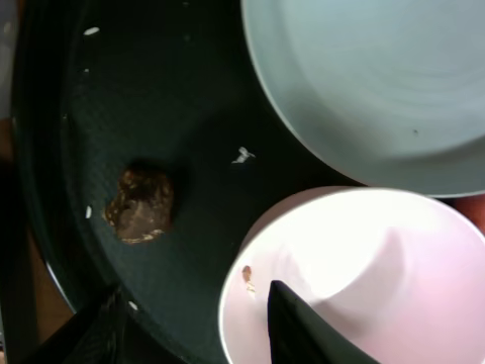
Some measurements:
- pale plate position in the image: (x=390, y=91)
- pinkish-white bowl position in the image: (x=380, y=282)
